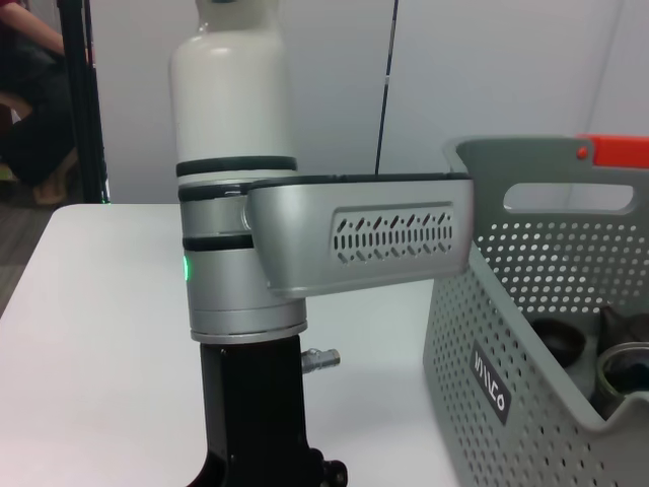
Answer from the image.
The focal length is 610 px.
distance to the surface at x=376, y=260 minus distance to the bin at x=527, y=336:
-7 centimetres
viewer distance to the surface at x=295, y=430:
25 centimetres
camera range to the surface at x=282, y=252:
22 centimetres
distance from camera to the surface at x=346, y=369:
52 centimetres
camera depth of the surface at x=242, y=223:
24 centimetres
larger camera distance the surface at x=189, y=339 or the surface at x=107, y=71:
The surface at x=107, y=71
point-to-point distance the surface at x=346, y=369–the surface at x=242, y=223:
30 centimetres
